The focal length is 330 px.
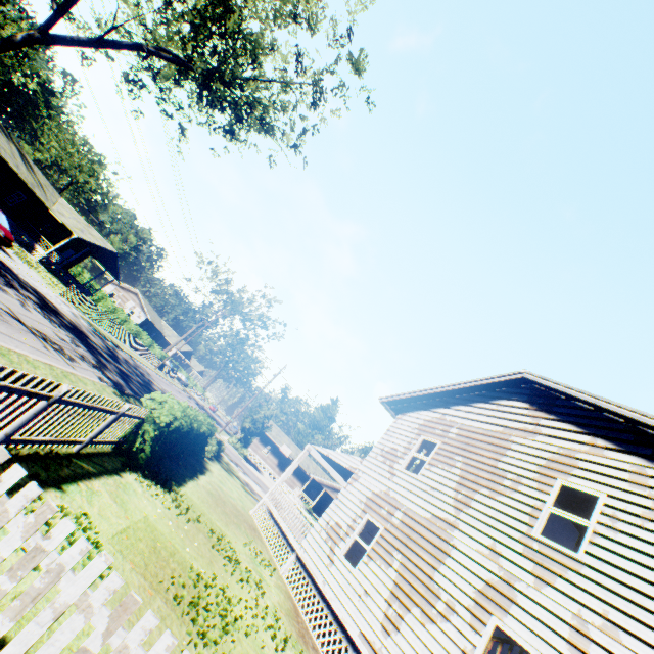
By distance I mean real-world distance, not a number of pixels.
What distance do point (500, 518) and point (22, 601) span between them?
9503mm

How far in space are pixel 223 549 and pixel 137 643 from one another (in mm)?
7967

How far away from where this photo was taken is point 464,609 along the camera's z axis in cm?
741

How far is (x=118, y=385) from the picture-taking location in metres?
15.9

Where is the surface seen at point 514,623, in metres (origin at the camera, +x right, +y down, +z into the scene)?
(3.81, 6.04, 6.65)

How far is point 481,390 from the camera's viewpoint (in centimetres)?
1248

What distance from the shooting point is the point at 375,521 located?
432 inches

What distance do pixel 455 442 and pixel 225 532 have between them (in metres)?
8.25

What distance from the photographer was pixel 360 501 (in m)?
12.2

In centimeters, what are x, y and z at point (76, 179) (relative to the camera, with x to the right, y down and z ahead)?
(-5797, -3412, 7556)

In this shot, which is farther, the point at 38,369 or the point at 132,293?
the point at 132,293

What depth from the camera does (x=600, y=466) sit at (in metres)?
7.87

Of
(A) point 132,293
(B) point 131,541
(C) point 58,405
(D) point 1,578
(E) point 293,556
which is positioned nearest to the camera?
(D) point 1,578

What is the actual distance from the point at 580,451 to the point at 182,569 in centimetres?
975

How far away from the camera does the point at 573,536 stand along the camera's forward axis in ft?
37.3

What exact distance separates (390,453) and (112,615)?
1193 cm

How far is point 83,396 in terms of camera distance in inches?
224

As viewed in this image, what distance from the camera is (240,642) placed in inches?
238

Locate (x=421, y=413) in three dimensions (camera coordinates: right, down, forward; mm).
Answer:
(4011, 3664, 13875)

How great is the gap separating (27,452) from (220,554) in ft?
18.2

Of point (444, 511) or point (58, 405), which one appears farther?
point (444, 511)

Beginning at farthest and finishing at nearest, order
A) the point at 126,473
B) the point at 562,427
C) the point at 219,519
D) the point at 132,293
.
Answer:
the point at 132,293 > the point at 219,519 > the point at 562,427 > the point at 126,473

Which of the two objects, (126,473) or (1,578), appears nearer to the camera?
(1,578)
